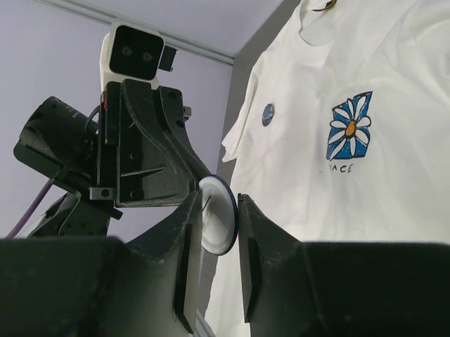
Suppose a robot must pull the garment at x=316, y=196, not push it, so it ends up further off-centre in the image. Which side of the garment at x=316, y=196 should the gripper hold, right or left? Right.
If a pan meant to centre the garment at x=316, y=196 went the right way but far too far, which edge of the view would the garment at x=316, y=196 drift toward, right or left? Left.
